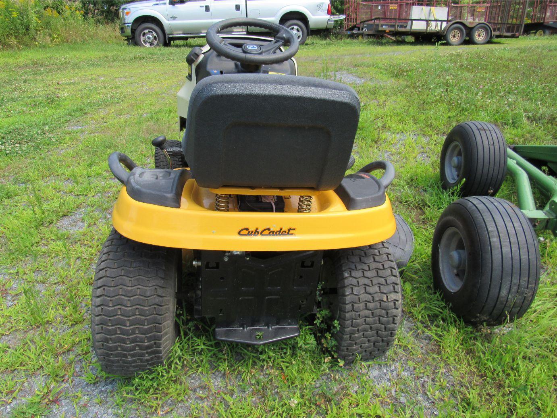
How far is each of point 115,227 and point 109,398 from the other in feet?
2.57

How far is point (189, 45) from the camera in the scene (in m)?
12.5

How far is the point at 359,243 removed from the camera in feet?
5.63

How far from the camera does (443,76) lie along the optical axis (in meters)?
6.44

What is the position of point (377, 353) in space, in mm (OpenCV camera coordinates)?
(479, 699, 2002)

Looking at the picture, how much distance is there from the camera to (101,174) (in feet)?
13.3

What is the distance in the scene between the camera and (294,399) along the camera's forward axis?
5.99 feet

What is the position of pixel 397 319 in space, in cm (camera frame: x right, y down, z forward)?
(54, 50, 189)

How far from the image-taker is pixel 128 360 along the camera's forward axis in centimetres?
178

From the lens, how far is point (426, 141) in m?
4.51

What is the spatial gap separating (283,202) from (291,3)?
35.2 feet

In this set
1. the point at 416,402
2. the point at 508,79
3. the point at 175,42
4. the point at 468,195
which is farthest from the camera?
the point at 175,42

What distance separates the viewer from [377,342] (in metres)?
1.94

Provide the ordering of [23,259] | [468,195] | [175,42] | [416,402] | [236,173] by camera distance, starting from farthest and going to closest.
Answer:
[175,42] → [468,195] → [23,259] → [416,402] → [236,173]

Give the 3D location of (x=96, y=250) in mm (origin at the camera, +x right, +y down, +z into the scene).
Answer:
(-1253, 288, 2840)

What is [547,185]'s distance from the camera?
2.99 m

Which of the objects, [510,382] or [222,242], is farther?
[510,382]

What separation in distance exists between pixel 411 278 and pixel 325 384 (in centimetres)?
103

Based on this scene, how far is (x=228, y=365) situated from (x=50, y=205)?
229 centimetres

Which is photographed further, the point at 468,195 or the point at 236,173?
the point at 468,195

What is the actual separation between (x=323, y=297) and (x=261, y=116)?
44.4 inches

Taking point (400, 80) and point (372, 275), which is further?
point (400, 80)

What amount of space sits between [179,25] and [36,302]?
1102 centimetres
